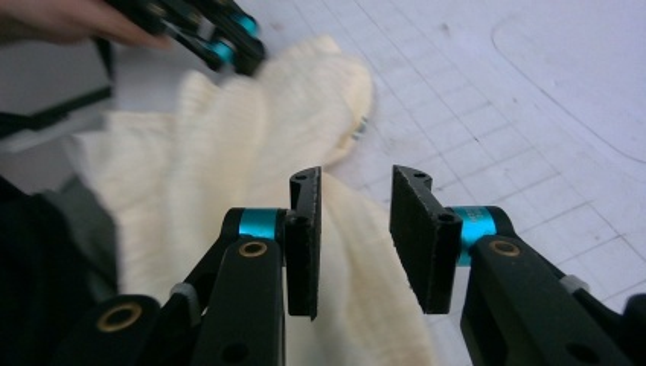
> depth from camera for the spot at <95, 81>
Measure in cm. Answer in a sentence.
The distance from the camera to the spot at <95, 81> is 130.6 centimeters.
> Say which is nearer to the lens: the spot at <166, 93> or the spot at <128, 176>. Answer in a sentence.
Between the spot at <166, 93> and the spot at <128, 176>, the one that comes first in depth is the spot at <128, 176>.
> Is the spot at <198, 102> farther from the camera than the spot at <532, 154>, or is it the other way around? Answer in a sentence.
Of the spot at <198, 102> and the spot at <532, 154>, the one with the larger depth is the spot at <198, 102>.
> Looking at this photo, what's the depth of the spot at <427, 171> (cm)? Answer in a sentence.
The distance between the lens and the spot at <427, 171> is 18.7 centimeters.
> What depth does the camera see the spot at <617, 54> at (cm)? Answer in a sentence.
The spot at <617, 54> sits 21.0 centimeters from the camera.
